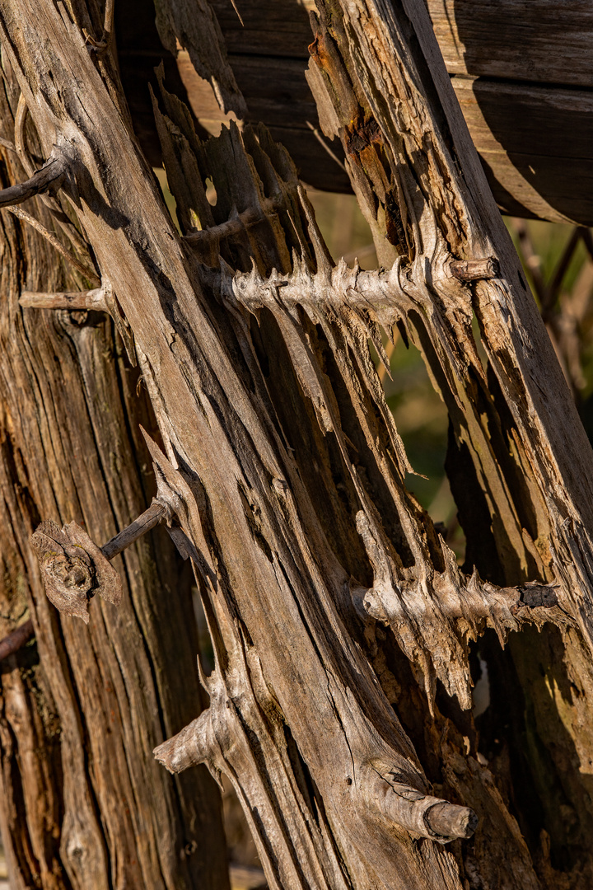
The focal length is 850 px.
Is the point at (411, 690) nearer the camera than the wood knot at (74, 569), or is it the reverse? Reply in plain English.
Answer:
The wood knot at (74, 569), it seems.
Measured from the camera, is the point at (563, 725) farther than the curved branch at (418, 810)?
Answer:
Yep.
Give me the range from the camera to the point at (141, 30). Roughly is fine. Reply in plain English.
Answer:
Its depth is about 52 cm.
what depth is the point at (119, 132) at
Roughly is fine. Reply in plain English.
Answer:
About 44 cm from the camera.
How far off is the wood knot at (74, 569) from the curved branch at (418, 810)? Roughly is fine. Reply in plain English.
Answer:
Around 19 cm.
